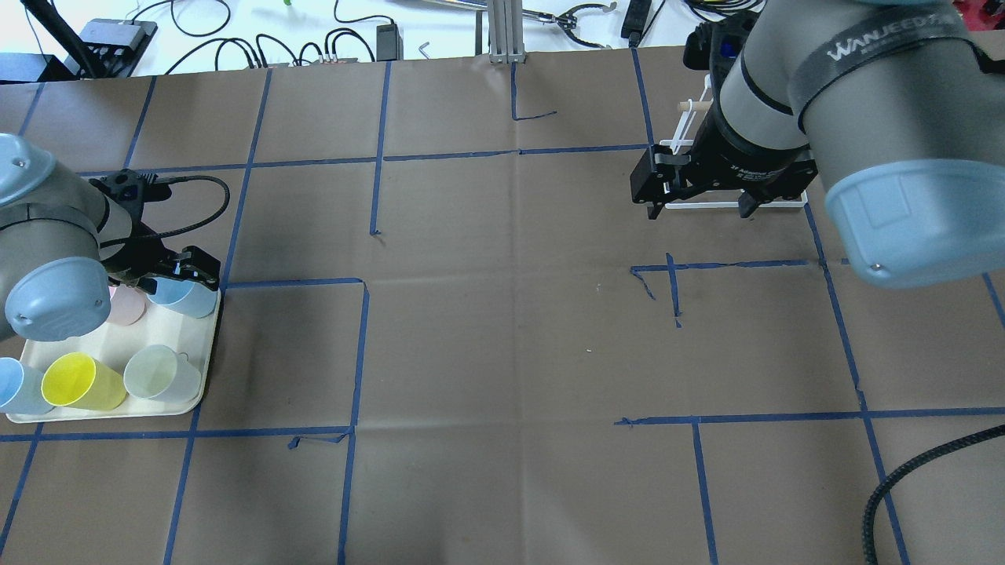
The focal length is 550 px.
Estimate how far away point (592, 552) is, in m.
0.711
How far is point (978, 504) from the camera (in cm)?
71.7
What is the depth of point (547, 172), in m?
0.960
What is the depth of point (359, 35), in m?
1.216
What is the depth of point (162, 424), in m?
0.813
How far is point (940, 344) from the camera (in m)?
0.802
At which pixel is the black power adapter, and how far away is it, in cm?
(389, 44), 120.2 cm
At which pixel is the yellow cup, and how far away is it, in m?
(73, 379), 0.808 m
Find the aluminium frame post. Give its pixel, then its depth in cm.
(507, 45), 103.1 cm
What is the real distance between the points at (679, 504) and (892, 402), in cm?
33.9
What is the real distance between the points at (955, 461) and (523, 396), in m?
0.589
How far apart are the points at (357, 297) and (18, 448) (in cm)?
53.6
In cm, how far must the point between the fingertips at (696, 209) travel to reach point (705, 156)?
13.4
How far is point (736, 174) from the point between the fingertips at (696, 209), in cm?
13.6
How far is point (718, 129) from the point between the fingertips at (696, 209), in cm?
16.3
